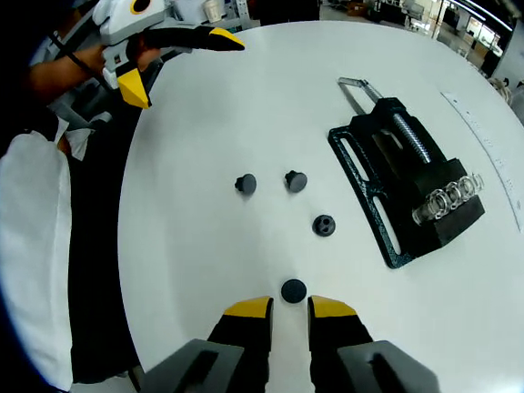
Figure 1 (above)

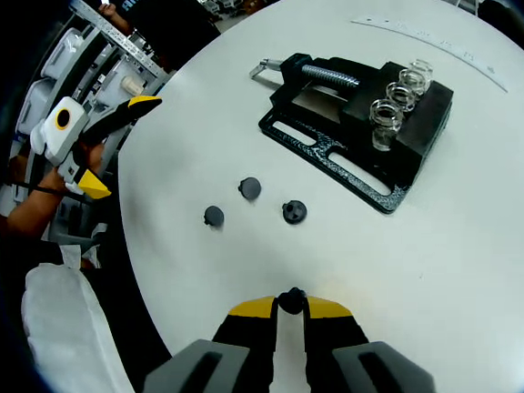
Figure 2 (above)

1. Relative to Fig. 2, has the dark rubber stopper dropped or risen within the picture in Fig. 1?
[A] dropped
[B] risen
A
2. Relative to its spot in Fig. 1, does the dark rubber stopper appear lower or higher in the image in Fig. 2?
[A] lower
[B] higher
B
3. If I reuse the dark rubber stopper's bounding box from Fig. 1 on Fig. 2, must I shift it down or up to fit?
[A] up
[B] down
A
